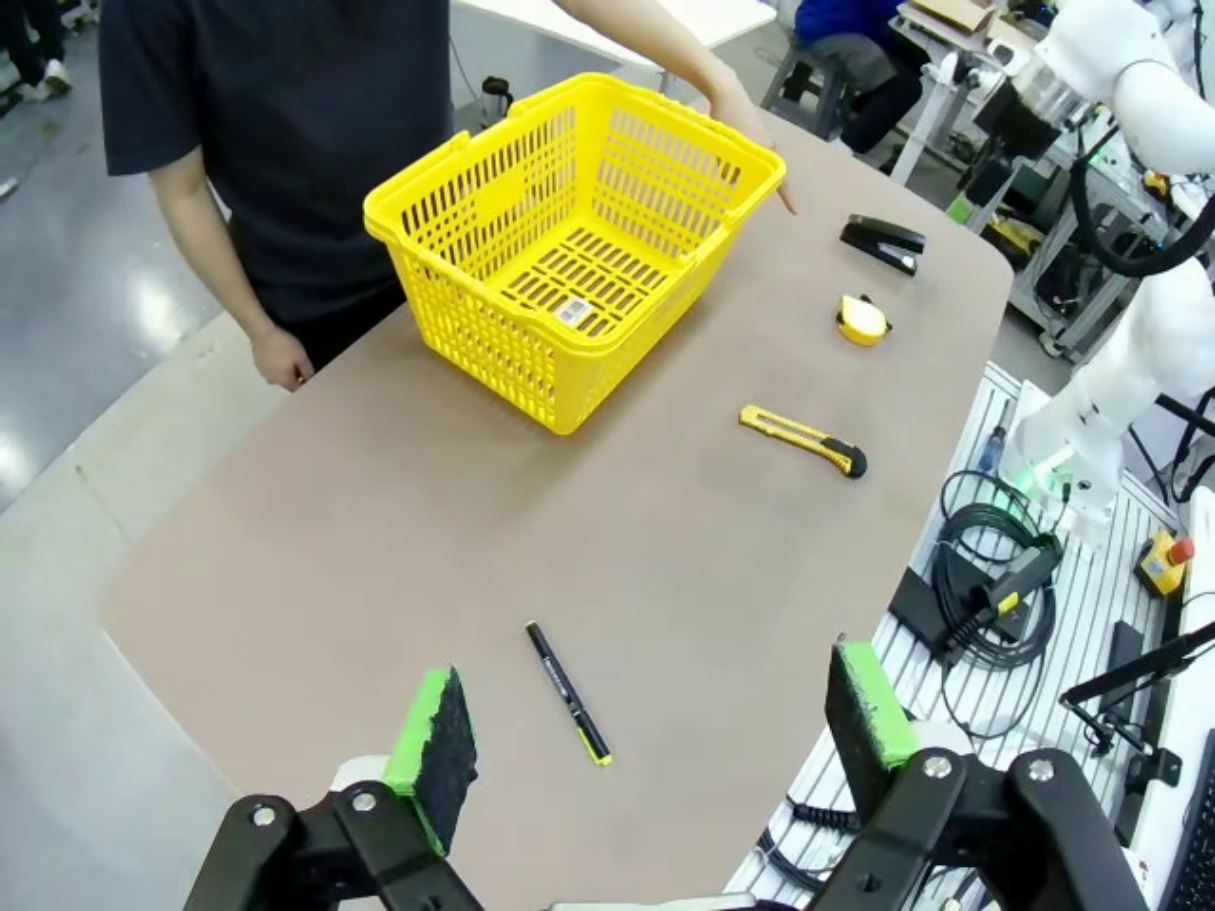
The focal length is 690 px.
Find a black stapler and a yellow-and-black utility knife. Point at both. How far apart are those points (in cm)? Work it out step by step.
Black stapler: pixel (887, 241), depth ≈ 85.5 cm
Yellow-and-black utility knife: pixel (841, 454), depth ≈ 69.0 cm
Difference across the image ≈ 32.4 cm
Depth difference = 85.5 − 69.0 = 16.5 cm
Distance = √(difference across the image² + depth difference²) = √(32.4² + 16.5²) = 36.4 cm
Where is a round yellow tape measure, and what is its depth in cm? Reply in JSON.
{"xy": [862, 323], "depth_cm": 78.4}
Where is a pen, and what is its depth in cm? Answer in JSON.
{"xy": [593, 739], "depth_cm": 52.3}
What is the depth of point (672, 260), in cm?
78.8
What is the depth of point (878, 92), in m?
2.101
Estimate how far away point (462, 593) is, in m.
0.576
